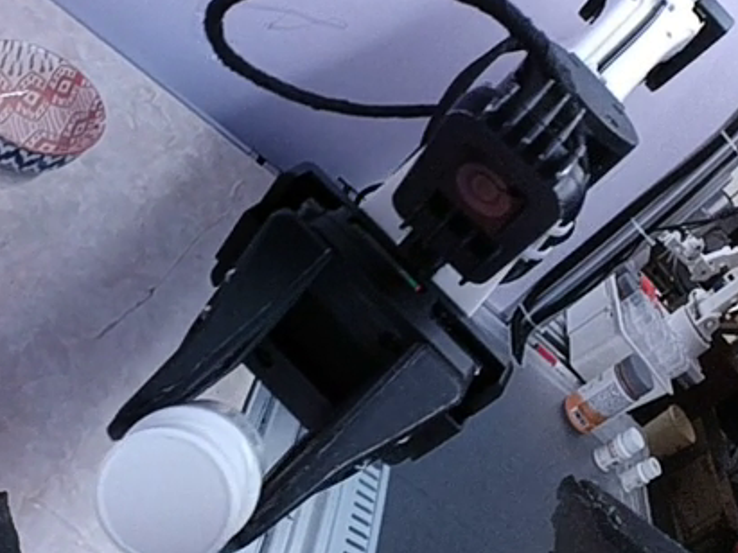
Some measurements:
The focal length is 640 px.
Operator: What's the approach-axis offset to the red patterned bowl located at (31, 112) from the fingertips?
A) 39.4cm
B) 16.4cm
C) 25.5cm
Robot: A)
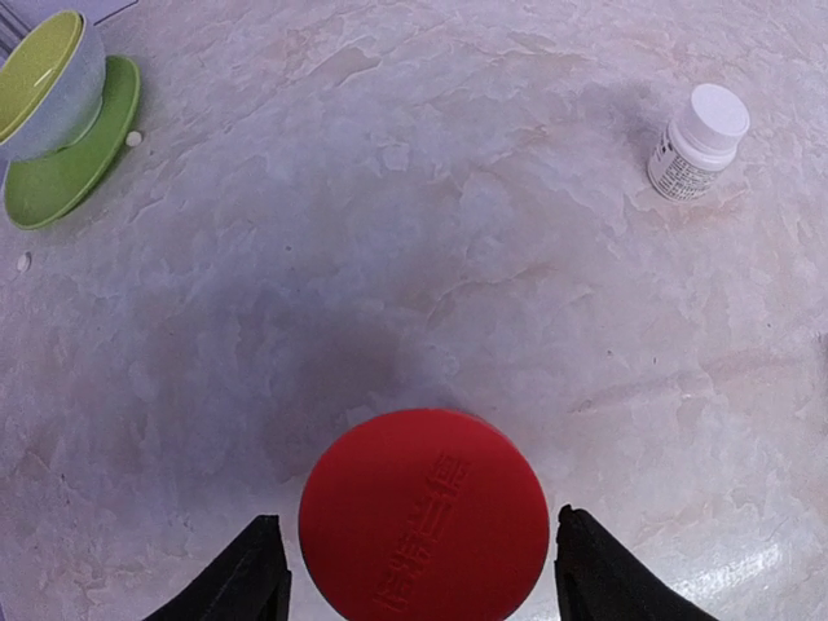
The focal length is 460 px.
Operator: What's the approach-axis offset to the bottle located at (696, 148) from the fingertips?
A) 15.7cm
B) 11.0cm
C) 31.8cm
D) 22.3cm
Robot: B)
